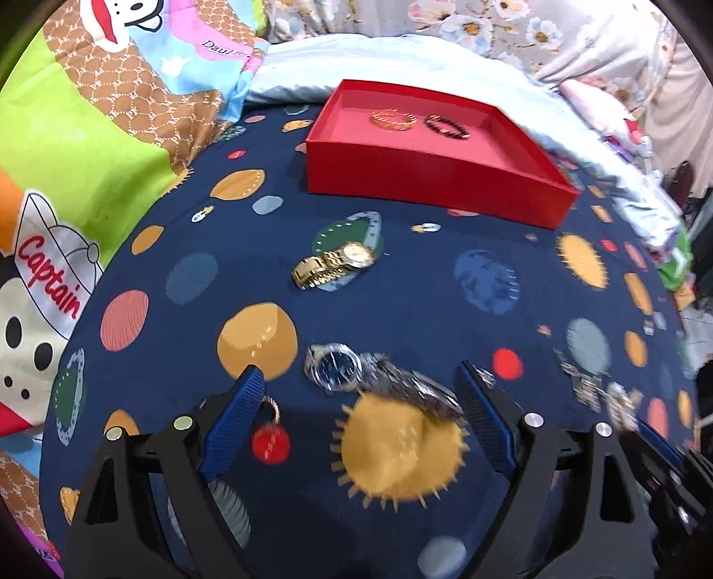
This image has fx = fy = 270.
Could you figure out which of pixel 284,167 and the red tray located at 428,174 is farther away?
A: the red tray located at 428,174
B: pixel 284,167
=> B
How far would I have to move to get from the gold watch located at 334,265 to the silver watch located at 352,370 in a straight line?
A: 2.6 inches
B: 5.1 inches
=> A
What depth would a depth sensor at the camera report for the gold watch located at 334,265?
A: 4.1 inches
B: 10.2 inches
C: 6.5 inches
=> C
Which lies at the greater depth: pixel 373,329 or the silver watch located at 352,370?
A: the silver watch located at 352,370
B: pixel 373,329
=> B
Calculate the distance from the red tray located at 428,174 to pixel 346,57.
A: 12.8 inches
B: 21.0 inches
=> B
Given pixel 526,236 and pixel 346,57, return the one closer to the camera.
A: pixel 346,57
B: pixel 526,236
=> B
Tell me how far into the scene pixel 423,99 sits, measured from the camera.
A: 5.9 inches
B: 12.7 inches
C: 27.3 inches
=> B
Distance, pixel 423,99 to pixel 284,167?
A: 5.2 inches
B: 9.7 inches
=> B
